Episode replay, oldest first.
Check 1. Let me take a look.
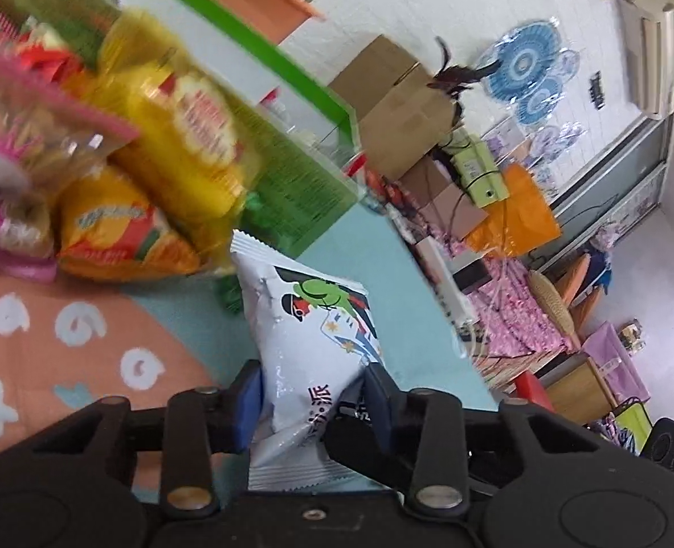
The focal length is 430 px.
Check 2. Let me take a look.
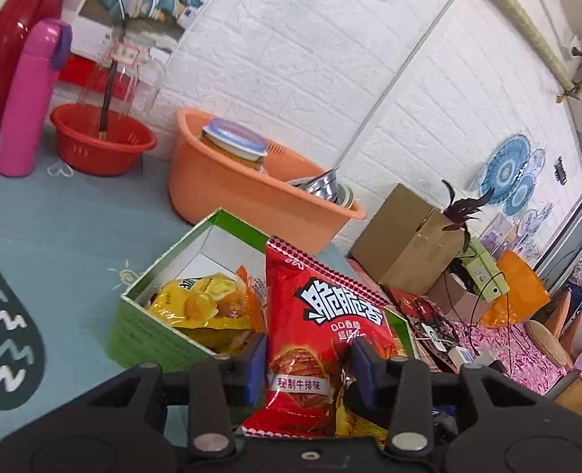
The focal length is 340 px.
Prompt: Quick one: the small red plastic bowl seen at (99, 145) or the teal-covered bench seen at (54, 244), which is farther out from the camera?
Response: the small red plastic bowl

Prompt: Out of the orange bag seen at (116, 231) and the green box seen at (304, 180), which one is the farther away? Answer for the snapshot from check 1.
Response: the green box

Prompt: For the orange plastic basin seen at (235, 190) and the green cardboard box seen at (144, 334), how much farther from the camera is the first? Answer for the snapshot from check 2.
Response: 21.5 centimeters

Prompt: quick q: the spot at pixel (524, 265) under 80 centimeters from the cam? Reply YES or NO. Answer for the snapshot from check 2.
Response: NO

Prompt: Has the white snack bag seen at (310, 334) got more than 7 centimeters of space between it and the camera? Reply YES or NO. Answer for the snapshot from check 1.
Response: YES

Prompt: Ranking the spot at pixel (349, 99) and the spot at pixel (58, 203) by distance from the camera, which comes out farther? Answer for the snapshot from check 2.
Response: the spot at pixel (349, 99)

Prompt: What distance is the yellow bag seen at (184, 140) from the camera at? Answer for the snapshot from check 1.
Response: 14.3 centimeters

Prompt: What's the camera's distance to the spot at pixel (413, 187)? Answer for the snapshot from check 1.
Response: 99.9 centimeters

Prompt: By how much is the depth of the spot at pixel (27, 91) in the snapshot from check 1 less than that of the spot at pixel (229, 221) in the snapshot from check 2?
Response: 29.6 centimeters

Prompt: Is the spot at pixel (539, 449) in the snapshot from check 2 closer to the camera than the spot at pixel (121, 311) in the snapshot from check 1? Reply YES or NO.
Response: YES

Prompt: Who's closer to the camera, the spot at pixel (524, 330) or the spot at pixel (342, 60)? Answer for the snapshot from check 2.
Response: the spot at pixel (342, 60)

